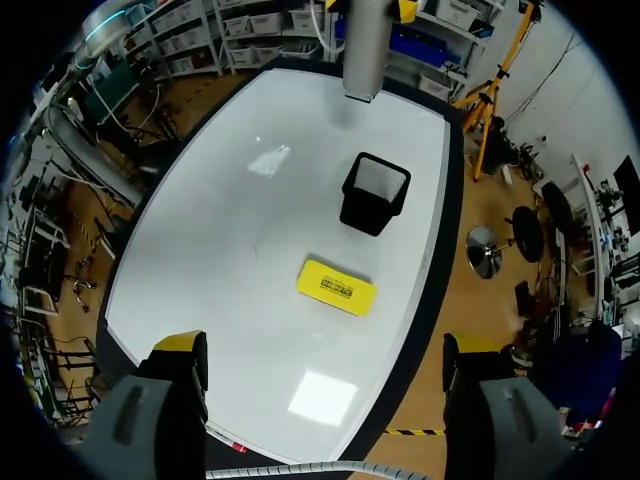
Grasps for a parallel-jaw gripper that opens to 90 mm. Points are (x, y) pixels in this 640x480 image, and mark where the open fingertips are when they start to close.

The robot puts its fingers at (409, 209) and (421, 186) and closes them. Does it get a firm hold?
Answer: No

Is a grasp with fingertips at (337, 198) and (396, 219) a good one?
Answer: Yes

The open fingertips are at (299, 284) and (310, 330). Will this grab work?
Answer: No

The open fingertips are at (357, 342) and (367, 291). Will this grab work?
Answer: No

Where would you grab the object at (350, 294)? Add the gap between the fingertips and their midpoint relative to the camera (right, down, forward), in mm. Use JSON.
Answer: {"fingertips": [[326, 311], [344, 269]], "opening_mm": 69, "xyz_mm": [15, 67, 309]}

